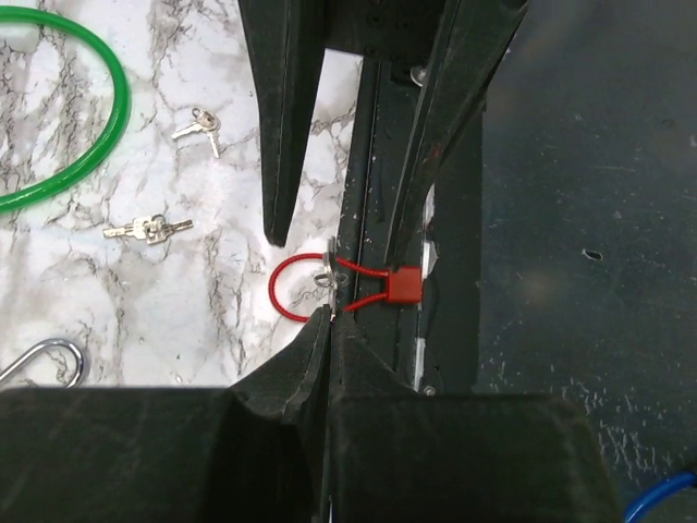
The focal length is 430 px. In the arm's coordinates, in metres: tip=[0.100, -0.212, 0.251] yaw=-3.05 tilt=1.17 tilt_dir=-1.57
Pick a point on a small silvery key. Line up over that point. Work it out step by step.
Small silvery key: at (154, 229)
Where the gripper would land: (289, 364)
Offset right in the picture ≈ -0.123 m
Offset up in the picture ≈ 0.113 m
Picture right, in the arm's axes = (cos(yaw), sin(yaw)) = (cos(-3.05), sin(-3.05)) = (-0.996, -0.091)
Picture up, in the arm's axes = (-sin(yaw), cos(yaw)) = (0.091, -0.996)
Move = offset right * picture right + offset up * picture up = -0.123 * (-0.996, -0.091) + 0.113 * (0.091, -0.996) = (0.133, -0.101) m
Goal = tip + move = (0.100, -0.212) + (0.133, -0.101) = (0.233, -0.313) m
Distance to move = sqrt(0.133^2 + (-0.101)^2) = 0.167 m
Already lined up (within 0.02 m)? 0.167 >= 0.02, so no
